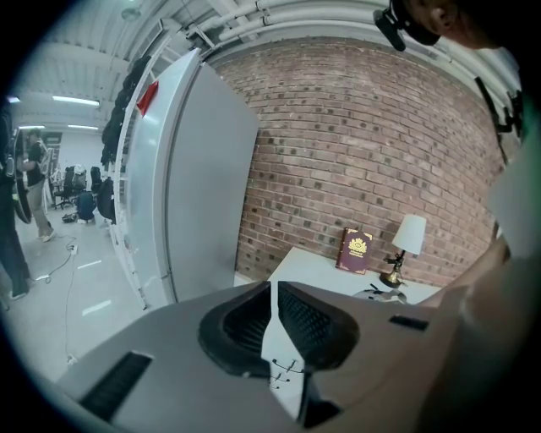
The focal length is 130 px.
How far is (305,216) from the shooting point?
2.437 feet

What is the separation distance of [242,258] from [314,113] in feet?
3.685

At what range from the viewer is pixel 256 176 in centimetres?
82.2

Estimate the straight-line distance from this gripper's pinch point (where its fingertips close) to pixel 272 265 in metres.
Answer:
0.816

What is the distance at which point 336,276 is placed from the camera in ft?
1.784

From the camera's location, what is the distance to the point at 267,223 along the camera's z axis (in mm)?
838

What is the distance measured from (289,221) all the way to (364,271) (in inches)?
19.91

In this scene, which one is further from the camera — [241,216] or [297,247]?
[241,216]

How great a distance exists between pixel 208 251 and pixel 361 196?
87.0 cm

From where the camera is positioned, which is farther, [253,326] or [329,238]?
[329,238]

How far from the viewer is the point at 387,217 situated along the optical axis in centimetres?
56.8

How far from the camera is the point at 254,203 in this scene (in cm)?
85.6

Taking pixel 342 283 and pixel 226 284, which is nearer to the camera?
pixel 342 283

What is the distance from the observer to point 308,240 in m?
0.755

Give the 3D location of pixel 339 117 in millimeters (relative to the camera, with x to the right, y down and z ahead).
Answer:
(399, -577, 583)

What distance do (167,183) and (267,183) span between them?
1.858ft

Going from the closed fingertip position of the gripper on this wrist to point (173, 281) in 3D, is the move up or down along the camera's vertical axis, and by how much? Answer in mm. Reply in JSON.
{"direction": "down", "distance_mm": 222}

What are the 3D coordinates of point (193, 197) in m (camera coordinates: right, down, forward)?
(-0.302, -0.074, 0.452)

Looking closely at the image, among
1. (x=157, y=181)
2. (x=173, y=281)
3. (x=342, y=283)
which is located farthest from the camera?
(x=342, y=283)

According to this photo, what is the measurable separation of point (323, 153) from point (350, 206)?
338 mm

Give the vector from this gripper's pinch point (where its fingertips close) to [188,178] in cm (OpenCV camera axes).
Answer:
(-31.0, -19.0, 29.6)

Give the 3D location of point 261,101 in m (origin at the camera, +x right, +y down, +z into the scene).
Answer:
(-0.069, -0.823, 0.732)

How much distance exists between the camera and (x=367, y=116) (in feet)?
1.704

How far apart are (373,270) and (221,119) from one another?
1128 mm

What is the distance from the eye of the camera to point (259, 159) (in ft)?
2.617

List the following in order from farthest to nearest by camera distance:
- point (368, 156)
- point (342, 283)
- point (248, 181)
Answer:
point (248, 181)
point (368, 156)
point (342, 283)

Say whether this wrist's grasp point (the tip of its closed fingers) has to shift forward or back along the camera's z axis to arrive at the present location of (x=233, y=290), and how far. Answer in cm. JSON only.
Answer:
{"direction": "back", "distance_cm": 2.8}
